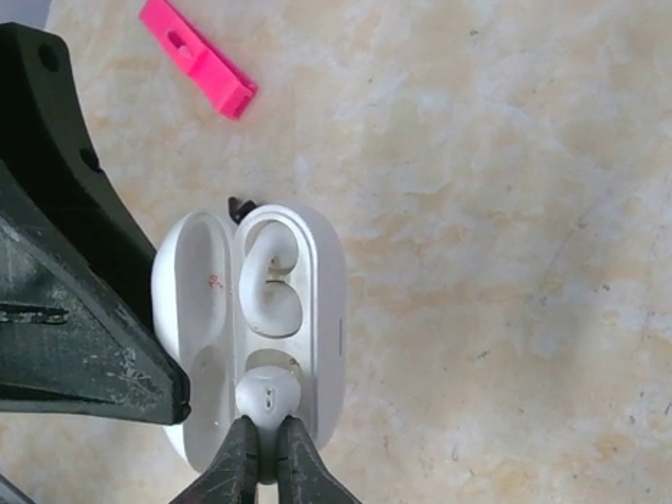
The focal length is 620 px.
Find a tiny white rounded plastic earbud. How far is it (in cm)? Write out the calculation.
Position in the image: (269, 301)
Edge pixels: (264, 227), (273, 337)
Span in pixels = sqrt((273 - 264)**2 + (337 - 227)**2) = 110 px
Real span ~ 2.7 cm
Depth = focal length * real span / span in pixels = 620 * 2.7 / 110 = 15.2 cm
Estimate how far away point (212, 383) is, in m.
0.153
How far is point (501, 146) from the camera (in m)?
0.322
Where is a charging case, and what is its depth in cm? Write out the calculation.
Position in the image: (223, 330)
Edge pixels: (163, 344), (342, 326)
Span in pixels = sqrt((342 - 163)**2 + (344 - 326)**2) = 180 px
Real span ~ 4.4 cm
Depth = focal length * real span / span in pixels = 620 * 4.4 / 180 = 15.2 cm
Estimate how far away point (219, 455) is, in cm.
11.6
